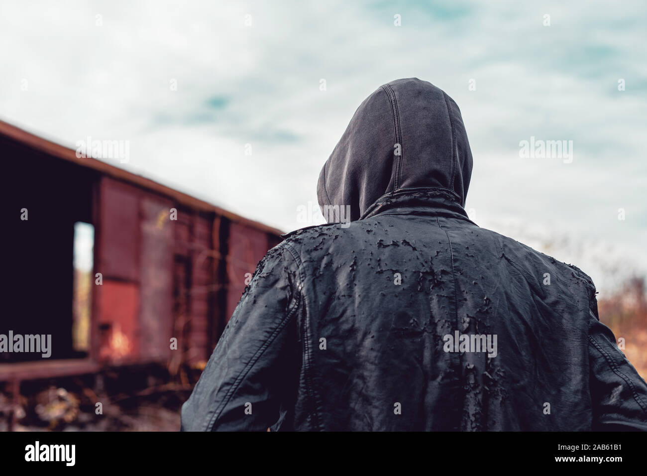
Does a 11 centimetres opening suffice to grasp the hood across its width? no
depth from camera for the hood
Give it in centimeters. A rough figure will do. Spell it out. one hundred thirty-two centimetres
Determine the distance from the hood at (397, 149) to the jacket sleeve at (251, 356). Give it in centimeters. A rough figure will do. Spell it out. fifty centimetres
